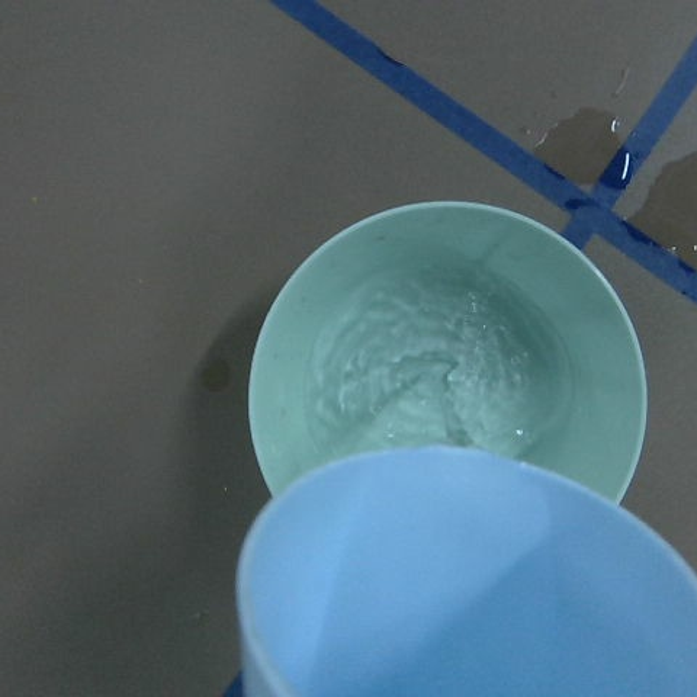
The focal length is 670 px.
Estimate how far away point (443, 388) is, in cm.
24.4
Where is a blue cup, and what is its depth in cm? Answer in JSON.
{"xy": [537, 552], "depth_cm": 15.4}
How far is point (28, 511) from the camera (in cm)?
25.4
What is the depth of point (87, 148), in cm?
25.6
